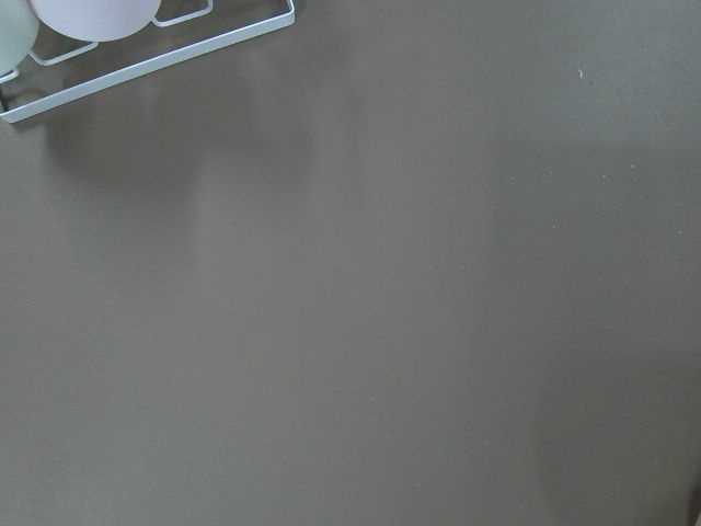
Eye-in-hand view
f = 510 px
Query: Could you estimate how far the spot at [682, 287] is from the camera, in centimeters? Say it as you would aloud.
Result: Thirty-nine centimetres
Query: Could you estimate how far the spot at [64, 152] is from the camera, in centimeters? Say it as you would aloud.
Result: Thirty-seven centimetres
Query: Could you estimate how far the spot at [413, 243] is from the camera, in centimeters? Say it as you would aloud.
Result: Thirty-eight centimetres
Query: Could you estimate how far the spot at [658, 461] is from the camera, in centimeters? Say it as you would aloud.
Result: Thirty-eight centimetres
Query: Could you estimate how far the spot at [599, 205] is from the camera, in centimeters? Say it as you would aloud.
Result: Forty centimetres
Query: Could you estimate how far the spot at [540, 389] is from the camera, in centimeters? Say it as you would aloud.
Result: Thirty-eight centimetres
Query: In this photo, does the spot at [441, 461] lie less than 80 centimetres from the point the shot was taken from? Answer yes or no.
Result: Yes
